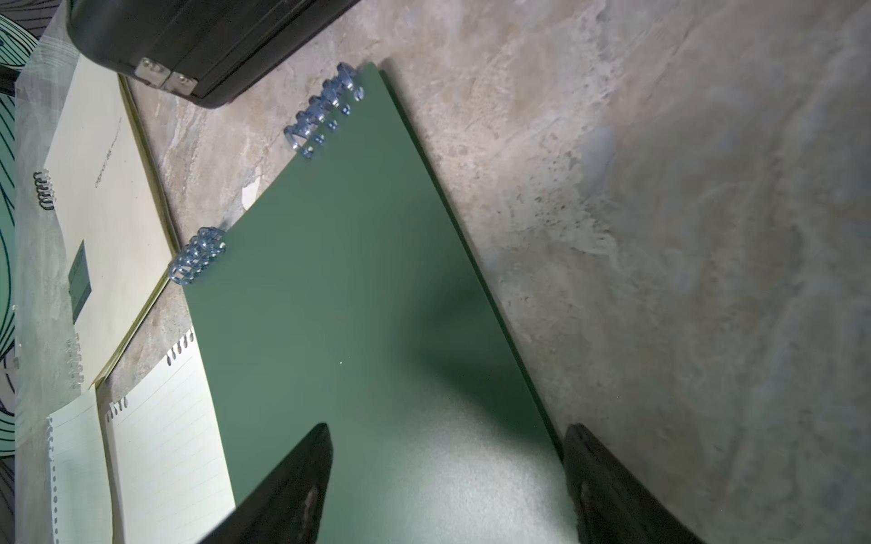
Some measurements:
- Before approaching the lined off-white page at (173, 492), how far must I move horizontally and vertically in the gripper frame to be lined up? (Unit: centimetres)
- 18.8 cm to the left / 13.6 cm down
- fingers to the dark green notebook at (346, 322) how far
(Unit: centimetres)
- 7.1 cm
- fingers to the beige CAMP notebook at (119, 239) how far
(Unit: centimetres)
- 33.1 cm
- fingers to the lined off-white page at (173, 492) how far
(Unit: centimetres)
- 23.9 cm
